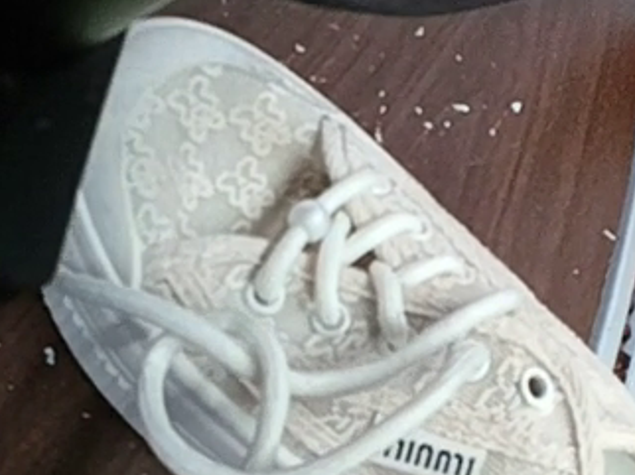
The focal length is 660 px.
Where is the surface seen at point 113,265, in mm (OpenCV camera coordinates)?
(-45, 6, 142)

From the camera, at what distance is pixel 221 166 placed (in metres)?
0.172

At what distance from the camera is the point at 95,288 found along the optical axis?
0.143m

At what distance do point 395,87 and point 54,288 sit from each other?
0.161 meters

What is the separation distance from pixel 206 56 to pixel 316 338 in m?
0.080

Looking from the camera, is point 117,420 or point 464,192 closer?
point 117,420

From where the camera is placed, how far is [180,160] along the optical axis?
0.163 m

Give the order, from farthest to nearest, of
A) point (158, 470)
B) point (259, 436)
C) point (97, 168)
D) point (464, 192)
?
point (464, 192) > point (158, 470) > point (97, 168) > point (259, 436)

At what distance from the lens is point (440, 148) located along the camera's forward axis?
0.843ft

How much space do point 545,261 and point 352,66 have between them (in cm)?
10.7

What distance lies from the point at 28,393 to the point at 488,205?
178 millimetres

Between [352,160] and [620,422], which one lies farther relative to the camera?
[352,160]

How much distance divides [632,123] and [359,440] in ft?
0.907

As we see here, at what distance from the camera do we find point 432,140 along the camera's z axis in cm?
25.7

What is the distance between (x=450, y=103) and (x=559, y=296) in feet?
0.293

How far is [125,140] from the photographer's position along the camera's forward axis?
151mm

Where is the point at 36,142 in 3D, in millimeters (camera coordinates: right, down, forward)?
(-36, -13, 80)

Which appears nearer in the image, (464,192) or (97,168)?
(97,168)

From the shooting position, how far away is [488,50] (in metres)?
0.298

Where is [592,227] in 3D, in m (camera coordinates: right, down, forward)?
(0.120, -0.006, 0.273)

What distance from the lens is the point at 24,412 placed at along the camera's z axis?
6.31 inches

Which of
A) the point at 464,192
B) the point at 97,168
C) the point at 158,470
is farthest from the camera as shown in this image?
the point at 464,192

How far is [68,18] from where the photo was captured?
68 mm
